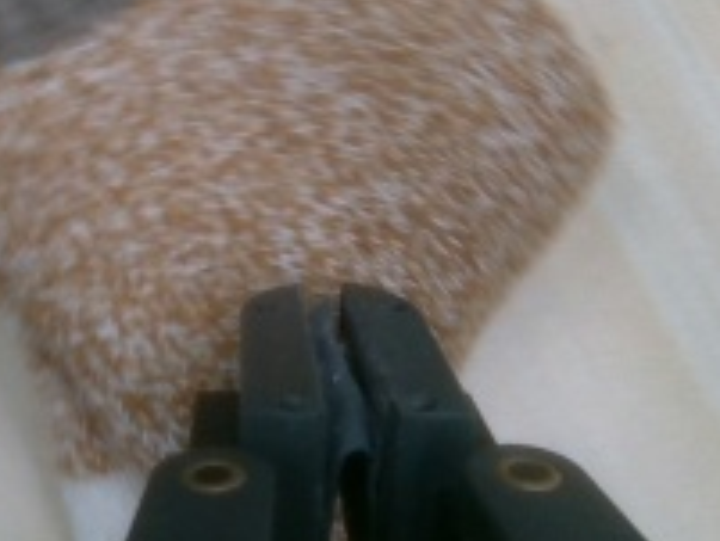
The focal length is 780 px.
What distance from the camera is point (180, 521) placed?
0.192 ft

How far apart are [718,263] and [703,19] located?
0.055 m

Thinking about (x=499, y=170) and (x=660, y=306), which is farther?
(x=660, y=306)

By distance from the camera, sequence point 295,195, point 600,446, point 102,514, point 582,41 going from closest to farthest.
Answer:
point 295,195 < point 102,514 < point 600,446 < point 582,41

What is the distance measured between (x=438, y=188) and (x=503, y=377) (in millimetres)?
64

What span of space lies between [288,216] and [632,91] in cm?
10.7

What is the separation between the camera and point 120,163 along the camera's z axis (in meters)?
0.093

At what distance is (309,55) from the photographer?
0.328 ft

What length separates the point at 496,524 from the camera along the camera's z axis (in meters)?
0.062

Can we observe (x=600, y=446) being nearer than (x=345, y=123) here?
No

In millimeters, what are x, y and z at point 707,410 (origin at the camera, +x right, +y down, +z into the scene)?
(66, 27, 159)

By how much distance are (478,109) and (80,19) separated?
52mm

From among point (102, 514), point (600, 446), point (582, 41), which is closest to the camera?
point (102, 514)

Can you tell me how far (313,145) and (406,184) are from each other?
0.013m

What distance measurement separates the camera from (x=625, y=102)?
0.570 ft

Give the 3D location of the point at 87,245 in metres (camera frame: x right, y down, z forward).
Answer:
(-0.033, -0.003, 0.090)

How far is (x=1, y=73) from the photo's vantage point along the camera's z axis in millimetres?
93

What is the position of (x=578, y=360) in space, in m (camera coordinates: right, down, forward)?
(0.042, 0.018, 0.158)

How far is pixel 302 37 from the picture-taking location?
100mm

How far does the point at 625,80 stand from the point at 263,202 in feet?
0.356

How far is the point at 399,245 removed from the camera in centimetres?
10.0

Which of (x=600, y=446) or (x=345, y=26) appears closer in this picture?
(x=345, y=26)

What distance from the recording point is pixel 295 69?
9.9 cm
